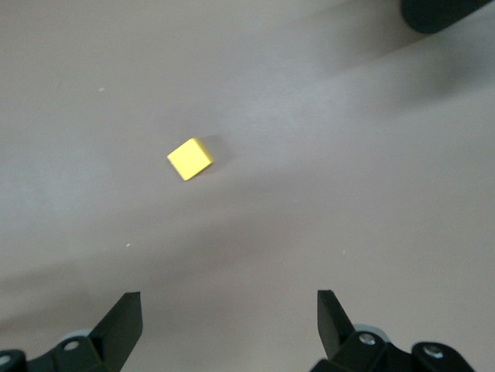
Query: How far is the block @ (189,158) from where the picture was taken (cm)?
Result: 47.0cm.
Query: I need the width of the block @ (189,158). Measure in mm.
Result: 55mm.
